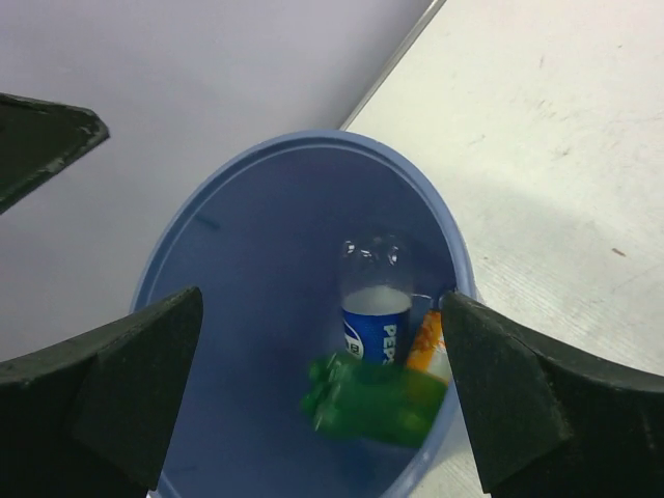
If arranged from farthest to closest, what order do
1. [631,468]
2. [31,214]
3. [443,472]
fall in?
1. [31,214]
2. [443,472]
3. [631,468]

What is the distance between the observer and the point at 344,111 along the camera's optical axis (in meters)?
0.675

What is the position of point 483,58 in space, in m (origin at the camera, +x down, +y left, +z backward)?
(-0.252, -0.205, -0.540)

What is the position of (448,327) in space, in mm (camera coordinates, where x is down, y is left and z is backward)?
(27, -41, -140)

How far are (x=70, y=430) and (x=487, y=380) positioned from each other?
9.5 centimetres

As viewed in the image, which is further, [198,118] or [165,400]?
[198,118]

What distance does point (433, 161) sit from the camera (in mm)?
528

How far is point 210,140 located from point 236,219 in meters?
0.276

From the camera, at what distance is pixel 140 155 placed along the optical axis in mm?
511

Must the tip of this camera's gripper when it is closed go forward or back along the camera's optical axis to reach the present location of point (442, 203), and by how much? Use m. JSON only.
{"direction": "forward", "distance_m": 0.055}

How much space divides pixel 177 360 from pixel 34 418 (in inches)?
2.43

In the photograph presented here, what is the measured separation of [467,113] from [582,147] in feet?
0.475

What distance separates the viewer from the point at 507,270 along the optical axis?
1.437 feet

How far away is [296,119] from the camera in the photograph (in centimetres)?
62.6

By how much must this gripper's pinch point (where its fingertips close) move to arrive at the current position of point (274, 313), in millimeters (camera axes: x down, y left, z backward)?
(47, 52, -254)

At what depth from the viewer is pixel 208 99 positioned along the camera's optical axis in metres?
0.528

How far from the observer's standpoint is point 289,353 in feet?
1.362

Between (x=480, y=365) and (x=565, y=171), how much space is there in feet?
1.344

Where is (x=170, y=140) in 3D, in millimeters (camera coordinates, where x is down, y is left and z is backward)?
(-138, 206, -525)

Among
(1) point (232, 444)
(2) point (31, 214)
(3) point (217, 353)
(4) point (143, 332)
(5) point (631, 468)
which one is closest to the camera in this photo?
(5) point (631, 468)

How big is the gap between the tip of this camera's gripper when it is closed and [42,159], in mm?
121

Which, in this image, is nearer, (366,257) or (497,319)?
(497,319)

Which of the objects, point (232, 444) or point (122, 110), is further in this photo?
point (122, 110)

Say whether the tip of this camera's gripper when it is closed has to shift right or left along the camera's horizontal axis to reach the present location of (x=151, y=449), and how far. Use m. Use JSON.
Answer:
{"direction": "left", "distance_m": 0.045}

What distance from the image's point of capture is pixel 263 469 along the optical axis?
30.6cm

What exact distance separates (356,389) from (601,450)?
9.74 inches

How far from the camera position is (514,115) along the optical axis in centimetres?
49.2
